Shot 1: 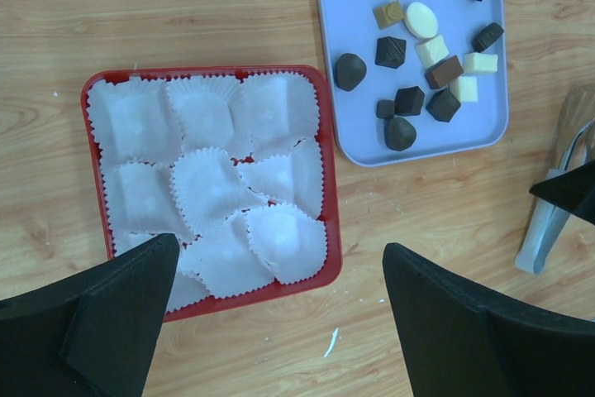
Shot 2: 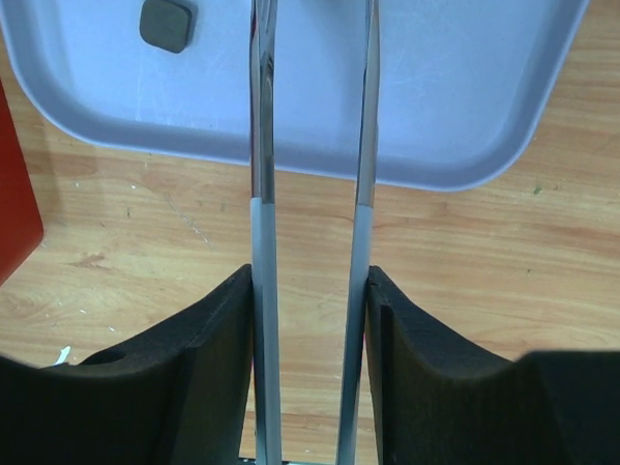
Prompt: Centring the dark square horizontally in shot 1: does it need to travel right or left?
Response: left

